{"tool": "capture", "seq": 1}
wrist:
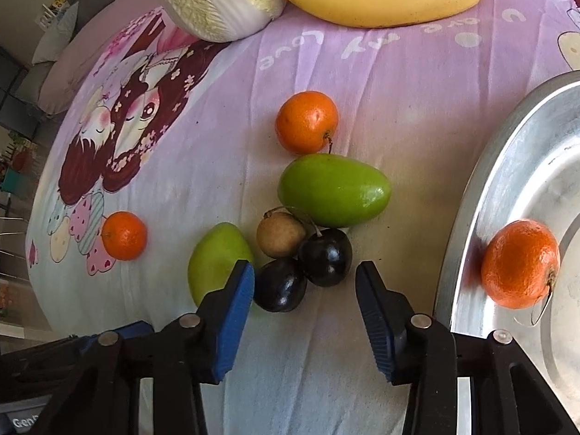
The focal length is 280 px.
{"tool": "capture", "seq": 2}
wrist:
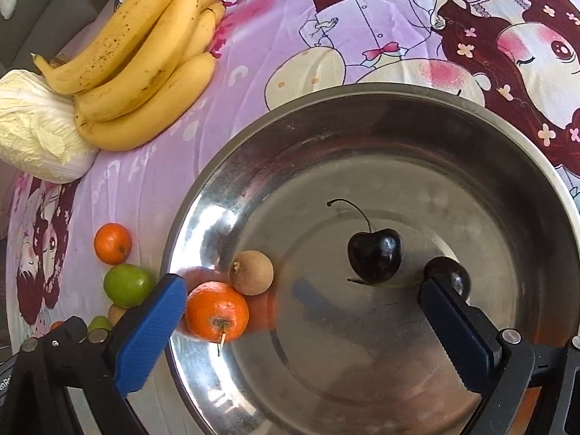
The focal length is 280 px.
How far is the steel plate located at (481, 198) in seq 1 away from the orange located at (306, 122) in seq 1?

That's roughly 3.6 in.

